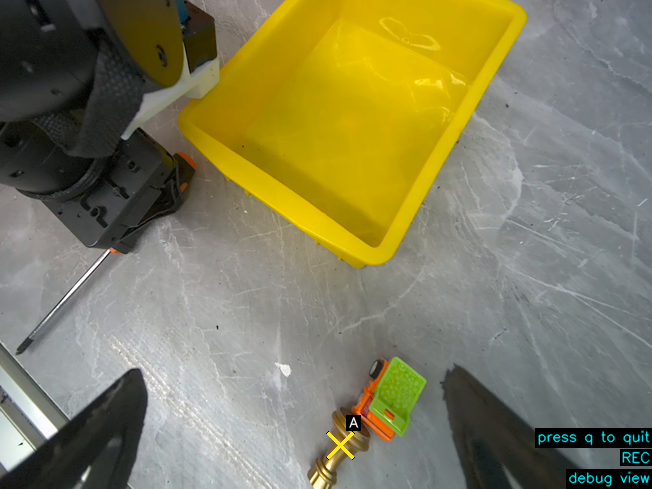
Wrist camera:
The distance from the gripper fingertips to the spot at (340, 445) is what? My estimate: 16.3cm.
